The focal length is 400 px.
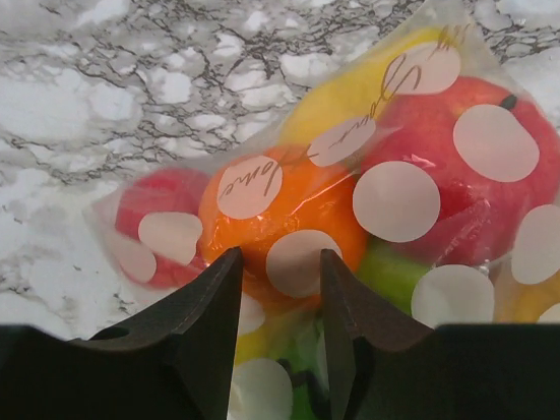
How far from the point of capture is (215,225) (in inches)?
5.81

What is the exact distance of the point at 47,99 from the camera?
0.917 ft

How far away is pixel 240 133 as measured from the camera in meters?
0.263

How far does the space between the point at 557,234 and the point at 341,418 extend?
0.358ft

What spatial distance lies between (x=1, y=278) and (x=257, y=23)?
250 millimetres

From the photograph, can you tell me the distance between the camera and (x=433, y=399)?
0.123ft

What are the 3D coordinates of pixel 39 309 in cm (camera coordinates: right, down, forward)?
(-16.8, 7.0, 28.4)

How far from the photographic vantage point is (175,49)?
267mm

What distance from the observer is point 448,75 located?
0.497ft

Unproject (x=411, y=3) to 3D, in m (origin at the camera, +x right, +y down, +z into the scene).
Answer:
(0.083, -0.131, 0.247)

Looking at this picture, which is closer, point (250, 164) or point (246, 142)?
point (250, 164)

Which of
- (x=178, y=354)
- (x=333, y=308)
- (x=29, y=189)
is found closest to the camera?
(x=178, y=354)

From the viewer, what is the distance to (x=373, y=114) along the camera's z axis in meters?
0.155

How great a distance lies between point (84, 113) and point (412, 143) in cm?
23.0

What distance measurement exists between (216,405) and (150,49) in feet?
0.785

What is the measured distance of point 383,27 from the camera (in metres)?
0.249

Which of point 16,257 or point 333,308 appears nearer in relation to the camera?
point 333,308
